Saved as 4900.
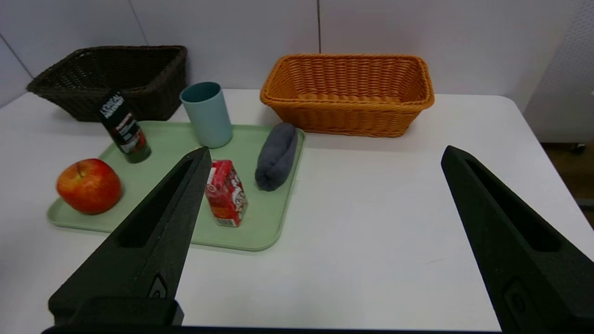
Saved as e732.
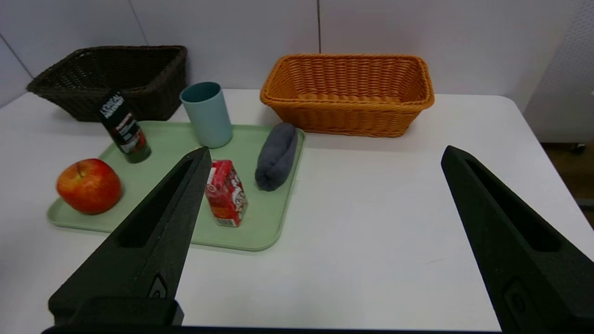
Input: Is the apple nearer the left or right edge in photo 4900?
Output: left
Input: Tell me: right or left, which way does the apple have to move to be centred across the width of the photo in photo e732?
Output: right
